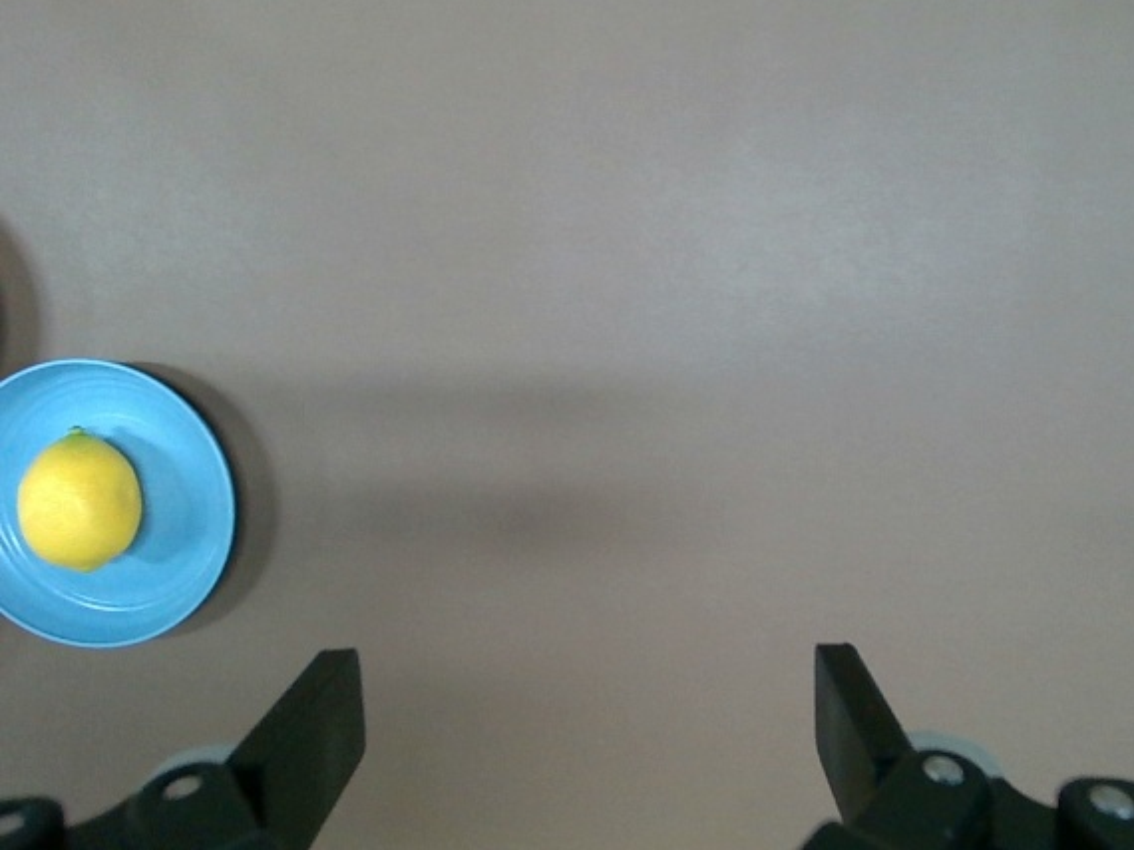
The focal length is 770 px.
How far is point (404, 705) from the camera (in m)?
0.549
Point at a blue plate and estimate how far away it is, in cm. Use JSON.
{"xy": [140, 596], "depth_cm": 53.9}
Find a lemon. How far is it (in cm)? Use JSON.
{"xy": [76, 492], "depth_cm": 48.1}
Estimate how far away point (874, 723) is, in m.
0.118
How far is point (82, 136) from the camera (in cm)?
51.8
